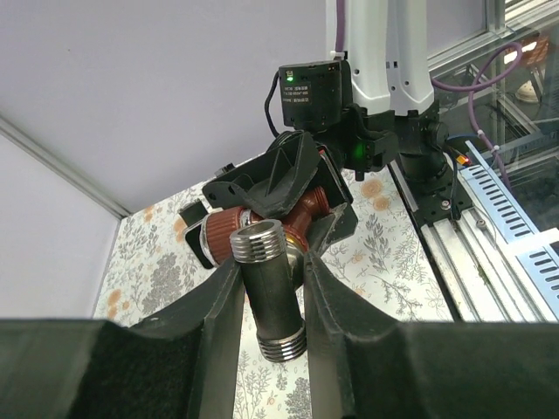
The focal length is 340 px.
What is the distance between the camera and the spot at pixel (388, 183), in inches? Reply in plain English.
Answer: It's 23.1 inches away.
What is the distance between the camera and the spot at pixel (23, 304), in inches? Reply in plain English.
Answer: It's 25.8 inches away.
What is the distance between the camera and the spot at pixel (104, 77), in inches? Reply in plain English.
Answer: It's 27.7 inches away.
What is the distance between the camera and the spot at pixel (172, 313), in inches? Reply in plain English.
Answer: It's 3.1 inches away.
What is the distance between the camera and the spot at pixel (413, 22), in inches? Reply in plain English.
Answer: It's 14.9 inches away.
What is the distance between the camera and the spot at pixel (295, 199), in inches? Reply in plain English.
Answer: It's 6.9 inches away.
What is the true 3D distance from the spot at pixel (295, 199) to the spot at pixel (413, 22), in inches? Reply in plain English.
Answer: approx 12.7 inches
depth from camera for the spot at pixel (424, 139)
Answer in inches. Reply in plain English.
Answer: The spot at pixel (424, 139) sits about 17.9 inches away.
